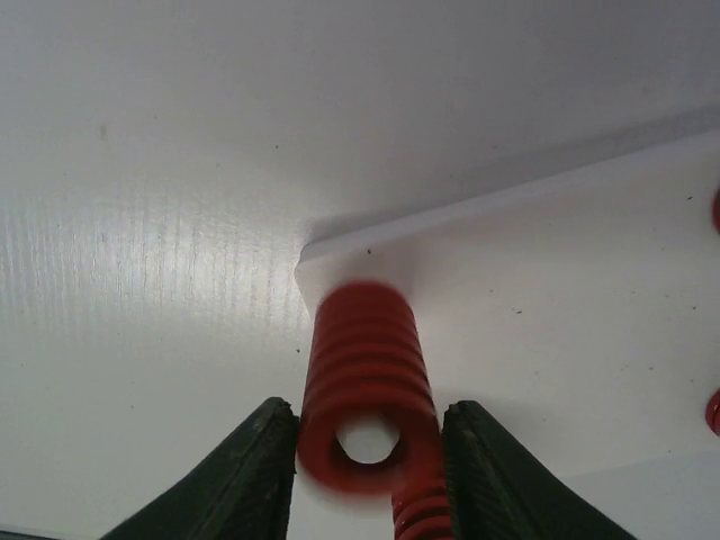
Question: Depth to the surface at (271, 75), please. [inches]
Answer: approx. 4.9 in

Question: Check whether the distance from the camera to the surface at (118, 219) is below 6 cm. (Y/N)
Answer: N

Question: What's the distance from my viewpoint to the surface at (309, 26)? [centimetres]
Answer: approx. 11.9 cm

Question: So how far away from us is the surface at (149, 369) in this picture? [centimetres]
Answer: approx. 16.7 cm

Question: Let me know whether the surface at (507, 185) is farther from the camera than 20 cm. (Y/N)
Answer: N

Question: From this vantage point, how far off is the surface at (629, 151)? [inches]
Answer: approx. 5.3 in

